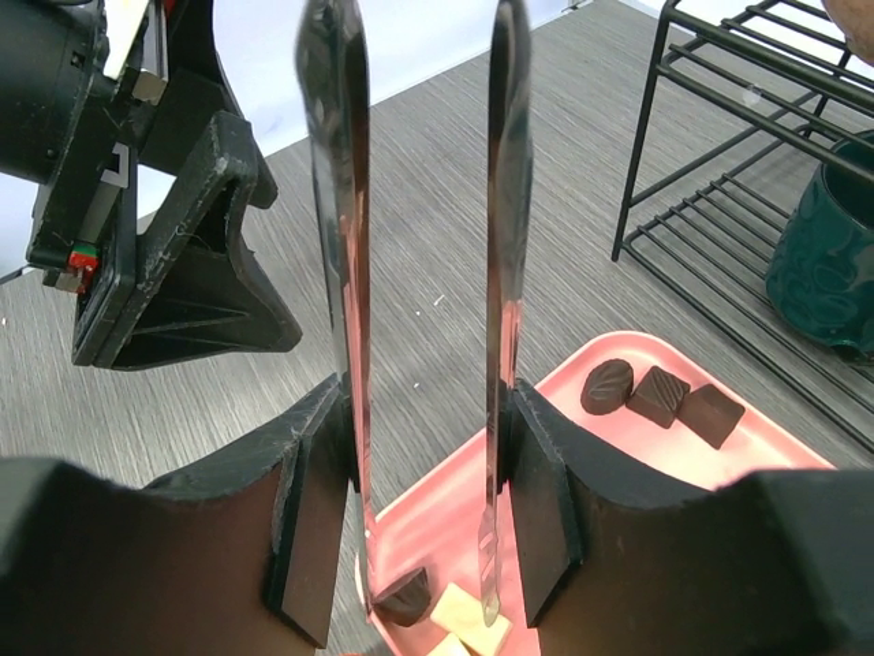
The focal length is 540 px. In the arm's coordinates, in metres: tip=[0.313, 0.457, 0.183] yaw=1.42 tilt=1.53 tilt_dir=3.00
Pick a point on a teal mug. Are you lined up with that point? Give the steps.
Teal mug: at (821, 272)
Going straight down, the gripper lands at: (472, 549)
Offset right in the image ≈ 0.187 m
Offset up in the image ≈ 0.110 m
Image right, in the arm's axes = (cos(yaw), sin(yaw)) = (cos(1.42), sin(1.42)) = (0.150, 0.989)
Image up, in the arm's axes = (-sin(yaw), cos(yaw)) = (-0.989, 0.150)
Move = offset right × image right + offset up × image up = 0.187 × (0.150, 0.989) + 0.110 × (-0.989, 0.150) = (-0.081, 0.201) m
New position = tip + move = (0.313, 0.457) + (-0.081, 0.201) = (0.232, 0.658) m
Length of the move = √((-0.081)² + 0.201²) = 0.217 m
Lined up (within 0.02 m)? 0.217 ≥ 0.02, so no
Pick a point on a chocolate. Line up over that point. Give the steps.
Chocolate: at (608, 386)
Going straight down, the gripper lands at: (472, 549)
Offset right in the image ≈ 0.081 m
Offset up in the image ≈ 0.081 m
Image right, in the arm's axes = (cos(yaw), sin(yaw)) = (cos(1.42), sin(1.42)) = (0.150, 0.989)
Image up, in the arm's axes = (-sin(yaw), cos(yaw)) = (-0.989, 0.150)
Move = offset right × image right + offset up × image up = 0.081 × (0.150, 0.989) + 0.081 × (-0.989, 0.150) = (-0.068, 0.092) m
New position = tip + move = (0.313, 0.457) + (-0.068, 0.092) = (0.245, 0.549) m
Length of the move = √((-0.068)² + 0.092²) = 0.114 m
Lined up to begin with (within 0.02 m)? 0.114 ≥ 0.02, so no
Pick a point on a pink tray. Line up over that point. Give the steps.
Pink tray: at (429, 526)
Going straight down, the gripper lands at: (472, 549)
Offset right in the image ≈ -0.022 m
Offset up in the image ≈ 0.013 m
Image right, in the arm's axes = (cos(yaw), sin(yaw)) = (cos(1.42), sin(1.42)) = (0.150, 0.989)
Image up, in the arm's axes = (-sin(yaw), cos(yaw)) = (-0.989, 0.150)
Move = offset right × image right + offset up × image up = -0.022 × (0.150, 0.989) + 0.013 × (-0.989, 0.150) = (-0.016, -0.020) m
New position = tip + move = (0.313, 0.457) + (-0.016, -0.020) = (0.297, 0.437) m
Length of the move = √((-0.016)² + (-0.020)²) = 0.026 m
Lined up to begin with (within 0.02 m)? 0.026 ≥ 0.02, so no
